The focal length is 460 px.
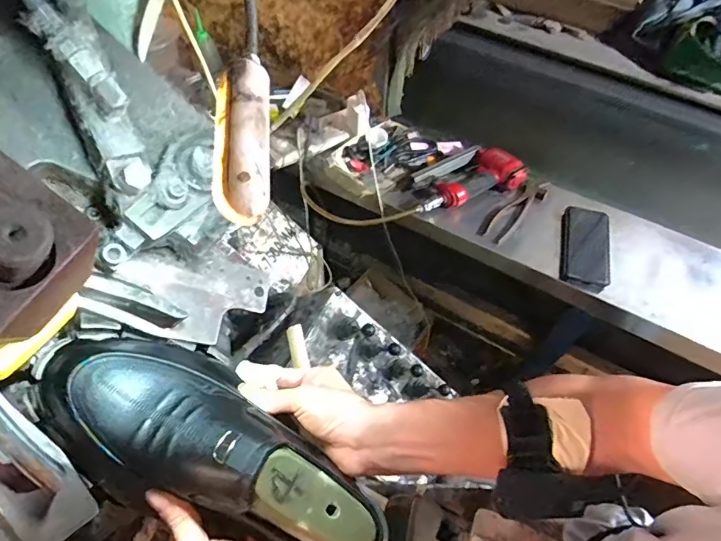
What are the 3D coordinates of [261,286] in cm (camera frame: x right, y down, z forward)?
(-10.9, 1.8, 50.7)

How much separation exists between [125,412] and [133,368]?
0.04 metres

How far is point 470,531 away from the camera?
1.407 feet

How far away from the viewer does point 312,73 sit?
111.2 cm

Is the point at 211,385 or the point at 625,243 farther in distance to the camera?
the point at 625,243

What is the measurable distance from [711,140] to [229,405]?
130.0cm

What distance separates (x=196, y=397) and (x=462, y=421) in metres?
0.23

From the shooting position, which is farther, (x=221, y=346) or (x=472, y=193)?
(x=472, y=193)

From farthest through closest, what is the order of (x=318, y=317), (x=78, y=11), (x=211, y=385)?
(x=318, y=317) > (x=211, y=385) > (x=78, y=11)

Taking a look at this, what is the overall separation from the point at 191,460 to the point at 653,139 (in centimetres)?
132.1

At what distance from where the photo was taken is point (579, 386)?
424mm

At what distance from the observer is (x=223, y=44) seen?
1157mm

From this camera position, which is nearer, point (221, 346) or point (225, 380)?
point (225, 380)

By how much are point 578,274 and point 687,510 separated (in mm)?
621

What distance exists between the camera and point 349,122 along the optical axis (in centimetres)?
105.2

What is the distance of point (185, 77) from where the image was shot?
3.781 feet

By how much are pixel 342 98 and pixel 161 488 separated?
97.0 centimetres

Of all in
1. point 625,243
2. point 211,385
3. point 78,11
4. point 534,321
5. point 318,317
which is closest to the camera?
point 78,11

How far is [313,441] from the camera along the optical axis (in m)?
0.42

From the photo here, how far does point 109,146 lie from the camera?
1.139 ft

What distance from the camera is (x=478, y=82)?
133.7 cm

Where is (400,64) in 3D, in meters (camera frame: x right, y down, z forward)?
(0.086, -0.445, 1.022)

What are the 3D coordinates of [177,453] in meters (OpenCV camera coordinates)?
(-0.137, 0.137, 0.340)
